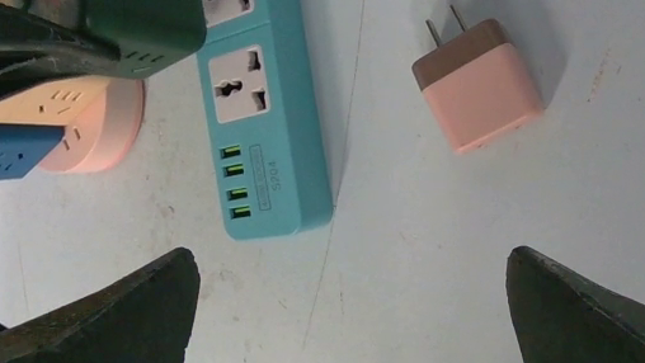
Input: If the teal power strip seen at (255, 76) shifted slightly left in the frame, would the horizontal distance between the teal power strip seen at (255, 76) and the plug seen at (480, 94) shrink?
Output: No
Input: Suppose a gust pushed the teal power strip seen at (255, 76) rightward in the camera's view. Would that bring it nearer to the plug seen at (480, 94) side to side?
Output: Yes
